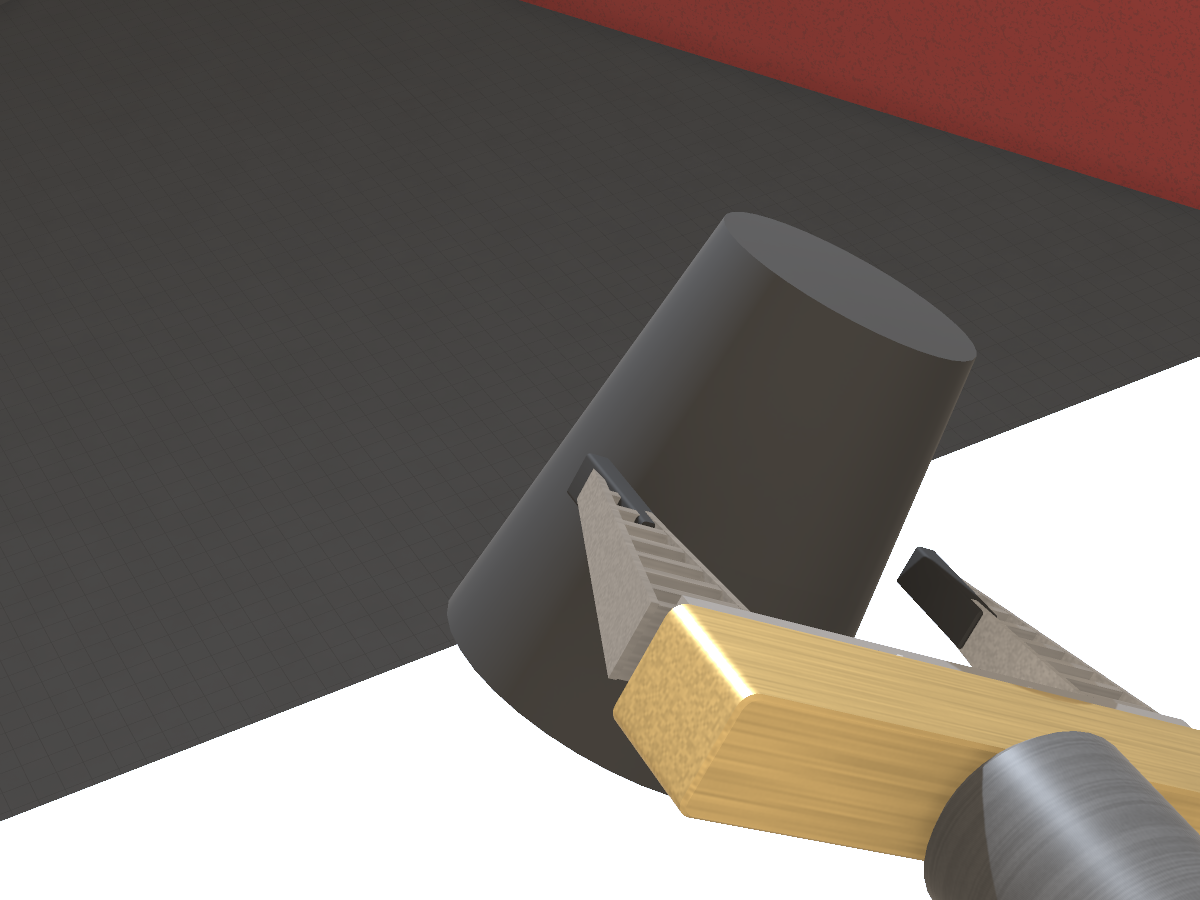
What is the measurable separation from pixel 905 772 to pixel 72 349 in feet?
7.468

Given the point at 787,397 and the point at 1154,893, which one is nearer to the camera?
the point at 1154,893

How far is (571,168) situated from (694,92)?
0.700 ft

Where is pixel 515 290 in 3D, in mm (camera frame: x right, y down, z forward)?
(-89, -167, 2651)

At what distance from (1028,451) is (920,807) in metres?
0.582

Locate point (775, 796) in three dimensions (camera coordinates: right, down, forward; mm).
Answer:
(29, 57, 419)

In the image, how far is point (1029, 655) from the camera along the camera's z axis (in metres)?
0.515

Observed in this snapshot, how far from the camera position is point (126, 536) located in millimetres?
2360

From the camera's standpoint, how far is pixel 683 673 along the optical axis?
41.8cm

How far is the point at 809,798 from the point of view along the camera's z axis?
42.2 cm

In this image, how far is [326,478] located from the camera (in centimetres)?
241.1

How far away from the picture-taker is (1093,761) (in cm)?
43.0

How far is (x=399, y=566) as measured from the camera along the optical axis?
90.43 inches

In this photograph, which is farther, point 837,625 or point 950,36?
point 950,36

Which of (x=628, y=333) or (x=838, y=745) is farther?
(x=628, y=333)

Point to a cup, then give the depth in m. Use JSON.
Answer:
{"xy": [735, 457], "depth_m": 0.498}

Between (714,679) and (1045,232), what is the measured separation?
7.607 ft

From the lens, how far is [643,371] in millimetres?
513
